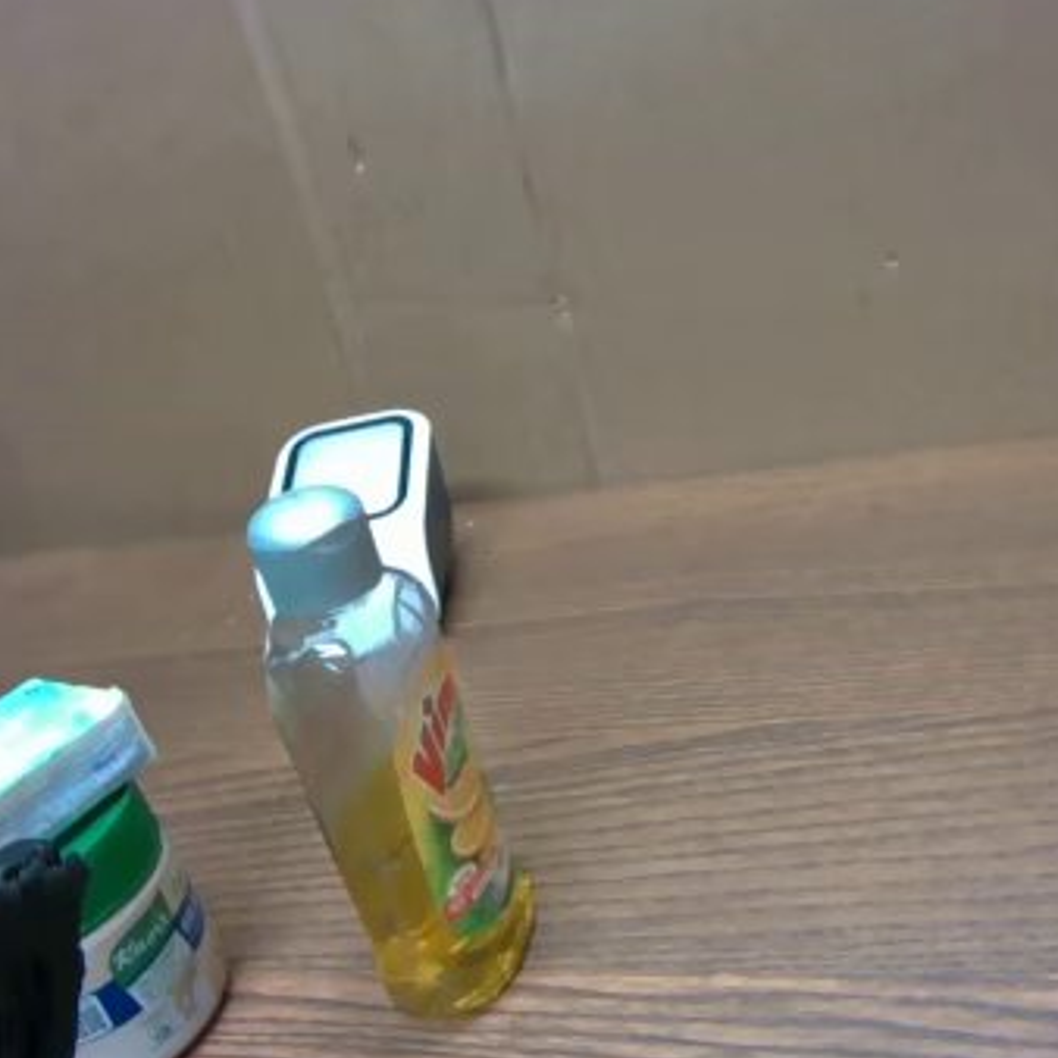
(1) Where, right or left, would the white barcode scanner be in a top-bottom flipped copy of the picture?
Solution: left
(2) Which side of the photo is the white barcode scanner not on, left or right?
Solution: right
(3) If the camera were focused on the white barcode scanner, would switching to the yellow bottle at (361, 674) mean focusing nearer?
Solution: yes
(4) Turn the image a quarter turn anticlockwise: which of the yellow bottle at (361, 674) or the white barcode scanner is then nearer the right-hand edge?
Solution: the yellow bottle
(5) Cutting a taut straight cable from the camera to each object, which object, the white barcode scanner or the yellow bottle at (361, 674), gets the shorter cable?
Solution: the yellow bottle
